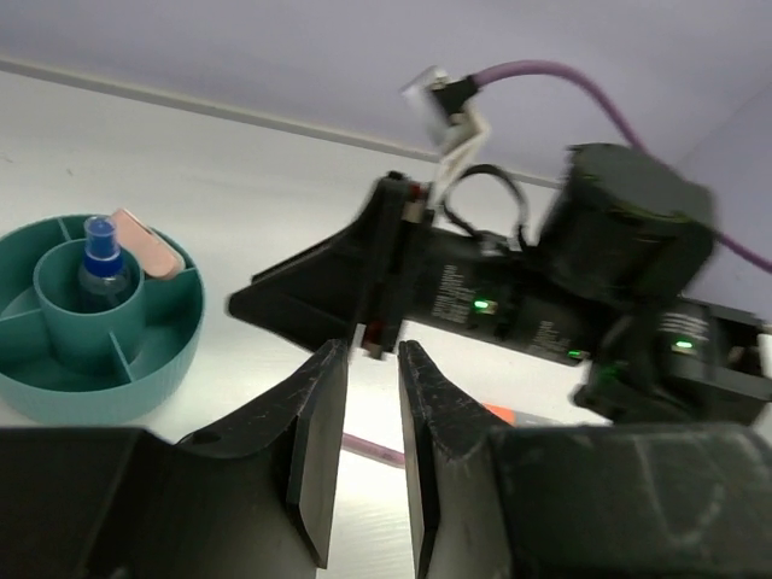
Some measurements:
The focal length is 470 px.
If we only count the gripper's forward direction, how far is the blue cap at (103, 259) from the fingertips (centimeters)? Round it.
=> Roughly 12 centimeters.
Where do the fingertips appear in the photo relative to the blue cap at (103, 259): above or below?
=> Below.
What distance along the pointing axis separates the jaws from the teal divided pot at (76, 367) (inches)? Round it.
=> Roughly 4 inches.
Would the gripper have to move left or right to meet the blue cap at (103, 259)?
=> Left.
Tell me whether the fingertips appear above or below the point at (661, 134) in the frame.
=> Below.
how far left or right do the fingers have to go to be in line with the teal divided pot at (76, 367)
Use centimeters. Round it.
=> 23 centimeters left.
